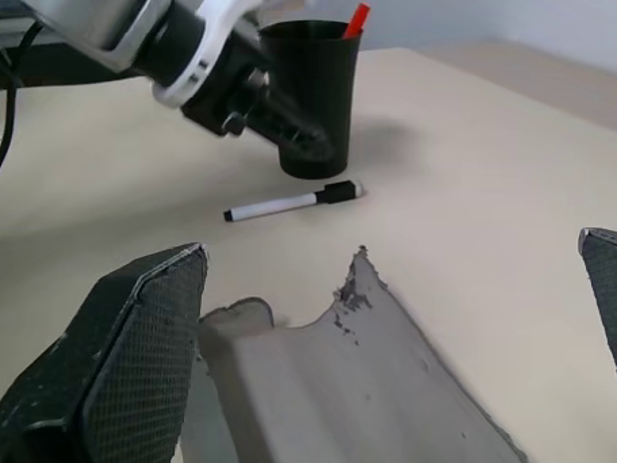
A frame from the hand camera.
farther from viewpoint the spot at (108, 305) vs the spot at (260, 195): the spot at (260, 195)
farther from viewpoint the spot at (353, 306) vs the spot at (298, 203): the spot at (298, 203)
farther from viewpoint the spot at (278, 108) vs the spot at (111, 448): the spot at (278, 108)
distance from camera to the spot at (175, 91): 32.1 centimeters
